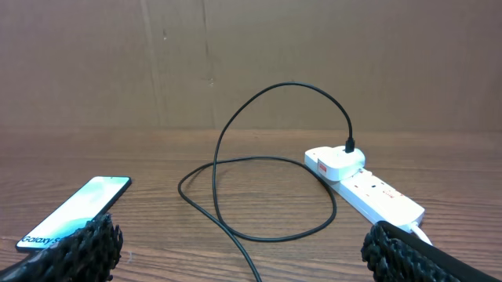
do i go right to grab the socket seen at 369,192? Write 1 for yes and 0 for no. 1
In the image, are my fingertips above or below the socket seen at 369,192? Below
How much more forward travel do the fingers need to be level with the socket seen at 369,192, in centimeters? Approximately 22.3 centimeters
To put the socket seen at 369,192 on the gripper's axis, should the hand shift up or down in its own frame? Down
